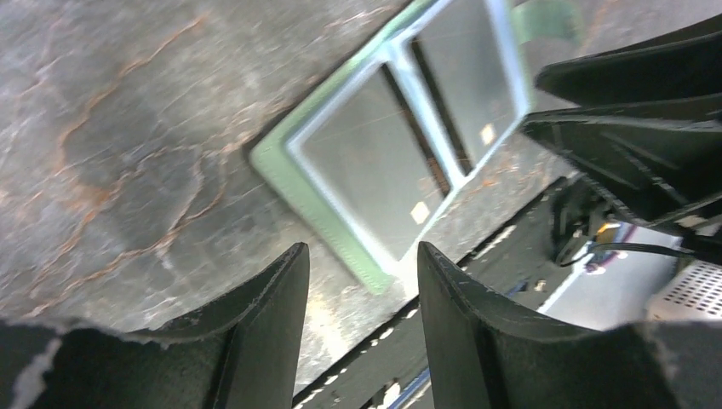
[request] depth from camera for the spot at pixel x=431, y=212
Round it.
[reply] I'd say 8 inches.
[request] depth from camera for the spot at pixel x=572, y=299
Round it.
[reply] I'd say 15 inches.
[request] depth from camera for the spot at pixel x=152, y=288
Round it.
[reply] I'd say 5 inches.
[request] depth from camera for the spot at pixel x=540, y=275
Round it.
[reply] I'd say 13 inches.
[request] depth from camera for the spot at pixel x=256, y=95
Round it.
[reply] I'd say 5 inches.
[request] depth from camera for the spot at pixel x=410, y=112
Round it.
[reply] I'd say 7 inches.
